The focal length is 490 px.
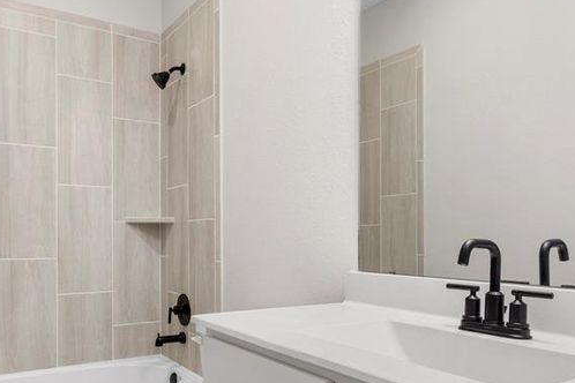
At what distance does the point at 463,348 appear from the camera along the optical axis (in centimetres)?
99

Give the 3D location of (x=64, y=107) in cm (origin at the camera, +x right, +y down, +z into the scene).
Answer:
(-118, -44, 257)

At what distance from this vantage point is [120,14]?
2821 millimetres

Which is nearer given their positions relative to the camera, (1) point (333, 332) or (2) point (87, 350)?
(1) point (333, 332)

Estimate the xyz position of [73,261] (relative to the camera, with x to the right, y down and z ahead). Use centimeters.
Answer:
(-115, 37, 253)

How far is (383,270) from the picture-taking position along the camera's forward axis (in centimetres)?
140

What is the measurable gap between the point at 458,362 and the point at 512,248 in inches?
11.1

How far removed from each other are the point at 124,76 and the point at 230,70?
904 mm

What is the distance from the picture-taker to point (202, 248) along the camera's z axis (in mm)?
2371

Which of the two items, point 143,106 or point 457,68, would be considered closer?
point 457,68

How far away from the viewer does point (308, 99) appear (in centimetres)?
171

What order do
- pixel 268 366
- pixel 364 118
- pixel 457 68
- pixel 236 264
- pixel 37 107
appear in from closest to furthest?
pixel 268 366, pixel 457 68, pixel 364 118, pixel 236 264, pixel 37 107

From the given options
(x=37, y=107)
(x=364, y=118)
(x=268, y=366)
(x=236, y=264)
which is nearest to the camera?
(x=268, y=366)

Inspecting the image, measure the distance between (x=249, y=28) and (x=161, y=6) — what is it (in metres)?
1.17

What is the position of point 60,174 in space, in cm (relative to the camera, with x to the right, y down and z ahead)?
(-120, -8, 254)

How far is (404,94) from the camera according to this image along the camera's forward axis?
55.8 inches

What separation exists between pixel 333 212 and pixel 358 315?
0.42 metres

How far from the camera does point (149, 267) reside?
109 inches

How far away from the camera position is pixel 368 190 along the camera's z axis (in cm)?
148

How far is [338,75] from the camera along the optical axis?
160cm

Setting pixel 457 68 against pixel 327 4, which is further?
pixel 327 4

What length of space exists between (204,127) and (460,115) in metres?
1.41

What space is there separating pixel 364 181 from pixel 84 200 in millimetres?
1720
